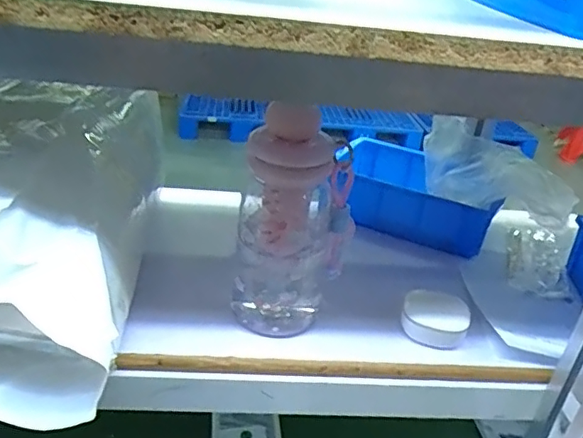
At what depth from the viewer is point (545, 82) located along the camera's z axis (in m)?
0.344

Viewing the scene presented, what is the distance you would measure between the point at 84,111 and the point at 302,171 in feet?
0.751

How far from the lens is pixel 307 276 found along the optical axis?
452mm

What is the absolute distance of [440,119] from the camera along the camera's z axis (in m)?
0.693

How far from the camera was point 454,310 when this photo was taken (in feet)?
1.585

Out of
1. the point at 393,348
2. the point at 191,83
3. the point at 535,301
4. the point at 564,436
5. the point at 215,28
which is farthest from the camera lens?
the point at 535,301

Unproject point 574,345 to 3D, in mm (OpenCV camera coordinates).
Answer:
(222, 99, 432)

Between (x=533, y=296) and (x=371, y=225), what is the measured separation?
184 mm

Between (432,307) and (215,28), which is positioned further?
(432,307)

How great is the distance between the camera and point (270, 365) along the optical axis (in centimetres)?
44.2

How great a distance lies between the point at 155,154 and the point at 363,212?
0.249m

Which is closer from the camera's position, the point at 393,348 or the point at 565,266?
the point at 393,348

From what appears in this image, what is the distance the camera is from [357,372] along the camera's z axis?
44.9cm

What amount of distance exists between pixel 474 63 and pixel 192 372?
0.999 ft

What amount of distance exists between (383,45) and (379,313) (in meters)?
0.280

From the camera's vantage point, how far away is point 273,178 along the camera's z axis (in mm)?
415

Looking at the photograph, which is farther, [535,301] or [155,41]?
[535,301]

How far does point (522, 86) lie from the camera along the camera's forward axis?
1.131ft

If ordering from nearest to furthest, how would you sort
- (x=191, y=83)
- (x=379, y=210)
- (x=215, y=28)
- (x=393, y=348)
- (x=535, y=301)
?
(x=215, y=28), (x=191, y=83), (x=393, y=348), (x=535, y=301), (x=379, y=210)

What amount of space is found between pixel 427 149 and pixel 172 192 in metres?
0.321

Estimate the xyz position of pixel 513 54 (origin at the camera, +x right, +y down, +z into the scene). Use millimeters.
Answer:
(113, -84, 282)

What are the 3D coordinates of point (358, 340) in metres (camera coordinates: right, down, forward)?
(0.060, 0.108, 0.493)

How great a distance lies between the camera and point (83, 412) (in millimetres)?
360
